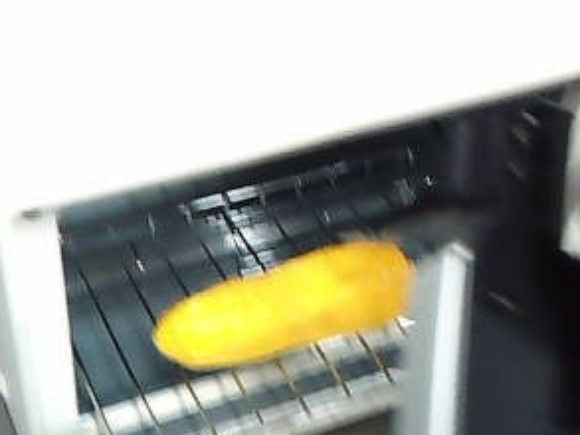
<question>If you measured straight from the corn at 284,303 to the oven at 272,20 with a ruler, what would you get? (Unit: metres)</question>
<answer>The straight-line distance between the corn at 284,303 and the oven at 272,20 is 0.128 metres.</answer>
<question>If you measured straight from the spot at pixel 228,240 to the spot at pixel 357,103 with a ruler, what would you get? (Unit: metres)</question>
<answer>The straight-line distance between the spot at pixel 228,240 and the spot at pixel 357,103 is 0.217 metres.</answer>
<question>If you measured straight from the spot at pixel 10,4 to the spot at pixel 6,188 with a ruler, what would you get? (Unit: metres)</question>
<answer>The straight-line distance between the spot at pixel 10,4 and the spot at pixel 6,188 is 0.129 metres.</answer>
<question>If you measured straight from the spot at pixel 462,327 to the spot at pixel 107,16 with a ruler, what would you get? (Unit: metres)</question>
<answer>The straight-line distance between the spot at pixel 462,327 and the spot at pixel 107,16 is 0.243 metres.</answer>
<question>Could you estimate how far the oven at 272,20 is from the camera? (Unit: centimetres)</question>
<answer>Looking through the camera, the oven at 272,20 is about 41.8 centimetres away.</answer>
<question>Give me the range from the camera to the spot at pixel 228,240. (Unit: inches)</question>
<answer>The distance between the lens and the spot at pixel 228,240 is 22.6 inches.</answer>
